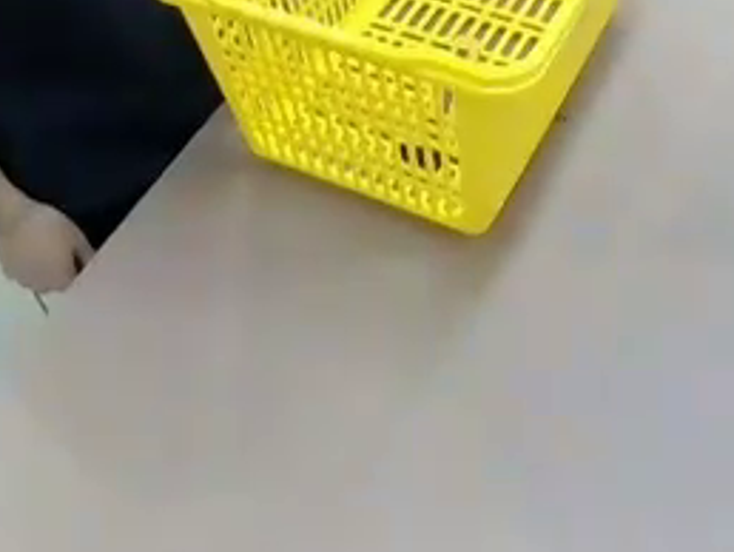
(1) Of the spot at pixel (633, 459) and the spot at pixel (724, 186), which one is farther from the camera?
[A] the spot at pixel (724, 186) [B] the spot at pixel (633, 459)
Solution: [A] the spot at pixel (724, 186)
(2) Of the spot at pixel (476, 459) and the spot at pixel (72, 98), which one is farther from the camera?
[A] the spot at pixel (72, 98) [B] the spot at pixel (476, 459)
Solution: [A] the spot at pixel (72, 98)
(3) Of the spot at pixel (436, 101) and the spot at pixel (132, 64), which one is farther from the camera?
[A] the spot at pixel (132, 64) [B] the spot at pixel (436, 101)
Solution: [A] the spot at pixel (132, 64)
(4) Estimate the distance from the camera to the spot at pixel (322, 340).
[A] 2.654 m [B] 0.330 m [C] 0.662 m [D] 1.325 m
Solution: [C] 0.662 m
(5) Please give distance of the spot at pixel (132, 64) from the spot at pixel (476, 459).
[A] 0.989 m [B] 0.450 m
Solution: [B] 0.450 m
